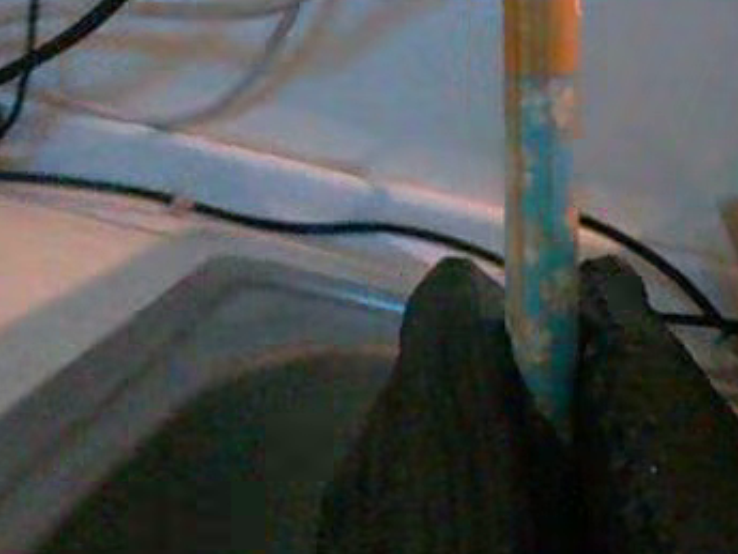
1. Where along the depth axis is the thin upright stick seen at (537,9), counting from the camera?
7.2 cm
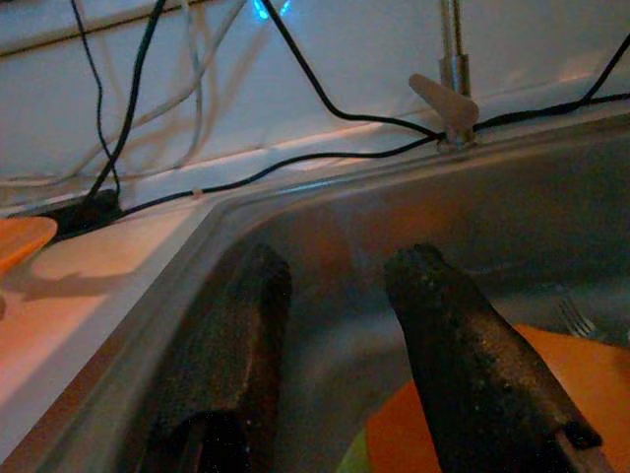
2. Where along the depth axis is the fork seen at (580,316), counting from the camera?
36.9 cm
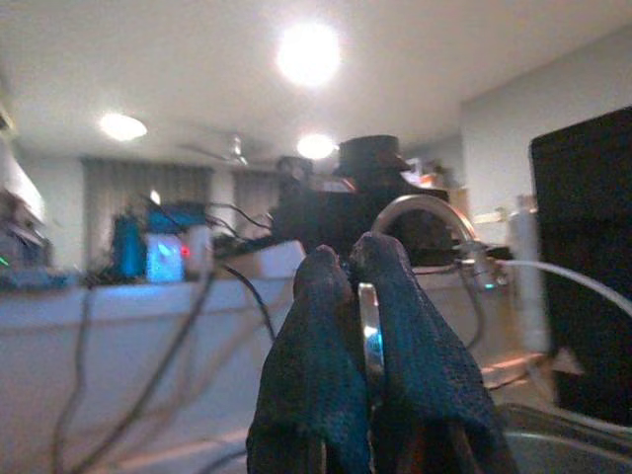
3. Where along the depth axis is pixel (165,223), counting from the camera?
52.0 cm
